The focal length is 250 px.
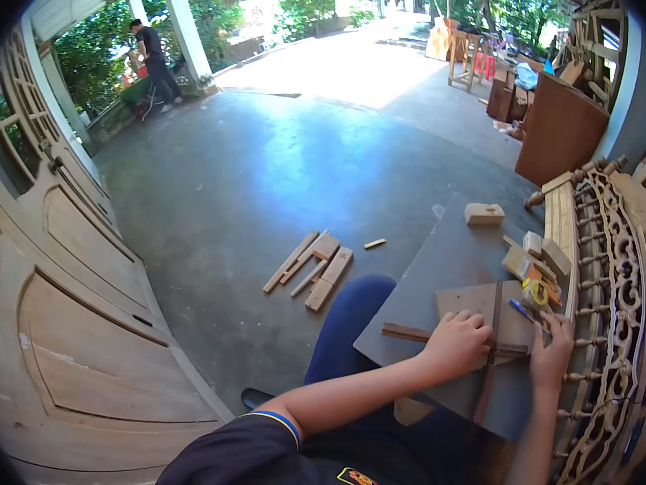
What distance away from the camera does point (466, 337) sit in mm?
292

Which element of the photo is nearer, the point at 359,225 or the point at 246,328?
the point at 246,328

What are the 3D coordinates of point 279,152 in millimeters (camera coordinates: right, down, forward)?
(-288, -599, 1562)

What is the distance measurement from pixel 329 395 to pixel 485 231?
0.48 meters

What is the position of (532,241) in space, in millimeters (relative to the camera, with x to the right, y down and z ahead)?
(485, -5, 425)

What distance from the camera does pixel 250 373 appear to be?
0.82 m

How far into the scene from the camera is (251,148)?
5.351 ft

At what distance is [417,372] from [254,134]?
1.91 m

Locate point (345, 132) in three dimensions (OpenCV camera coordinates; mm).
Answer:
(156, -780, 1646)

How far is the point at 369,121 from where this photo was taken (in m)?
1.77

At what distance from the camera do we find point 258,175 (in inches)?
56.39

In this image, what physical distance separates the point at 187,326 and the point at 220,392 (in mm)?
334

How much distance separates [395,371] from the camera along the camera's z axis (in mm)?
298

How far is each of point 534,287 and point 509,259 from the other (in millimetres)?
85

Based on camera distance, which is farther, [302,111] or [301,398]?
[302,111]

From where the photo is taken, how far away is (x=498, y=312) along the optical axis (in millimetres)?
354

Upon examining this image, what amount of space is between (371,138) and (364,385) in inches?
63.12

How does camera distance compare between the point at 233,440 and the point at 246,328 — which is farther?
the point at 246,328

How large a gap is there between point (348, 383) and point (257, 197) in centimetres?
118.2

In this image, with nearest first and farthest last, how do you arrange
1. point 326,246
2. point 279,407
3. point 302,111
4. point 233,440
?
1. point 233,440
2. point 279,407
3. point 326,246
4. point 302,111

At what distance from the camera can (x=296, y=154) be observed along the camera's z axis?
1.52 metres

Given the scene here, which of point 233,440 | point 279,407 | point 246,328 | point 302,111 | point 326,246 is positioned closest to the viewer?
point 233,440

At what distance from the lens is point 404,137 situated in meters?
1.60
